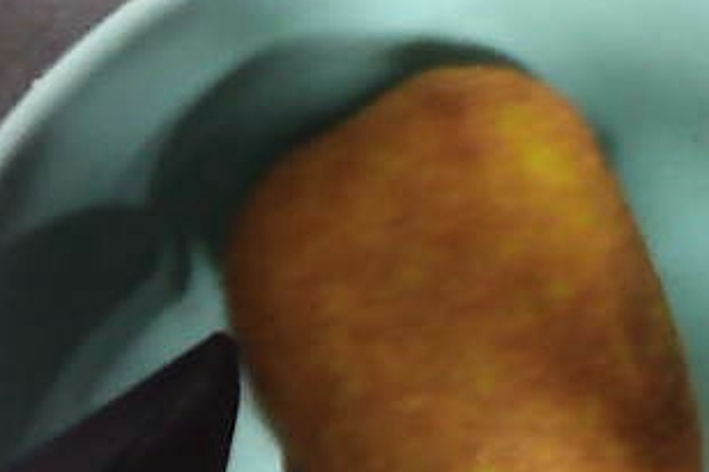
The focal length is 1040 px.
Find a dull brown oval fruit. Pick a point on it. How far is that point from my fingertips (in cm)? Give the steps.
Where the fingertips would meet: at (520, 358), depth ≈ 12.3 cm
Dull brown oval fruit: at (452, 311), depth ≈ 11.6 cm
Ahead = object depth - fingertip depth = 11.6 - 12.3 = -0.7 cm
Right of the fingertips ≈ -0.8 cm
Down from the fingertips ≈ -0.7 cm
Distance = √(ahead² + right² + down²) = √((-0.7)² + (-0.8)² + (-0.7)²) = 1.3 cm
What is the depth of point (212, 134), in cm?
13.3
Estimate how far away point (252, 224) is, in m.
0.128
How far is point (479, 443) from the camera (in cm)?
11.5
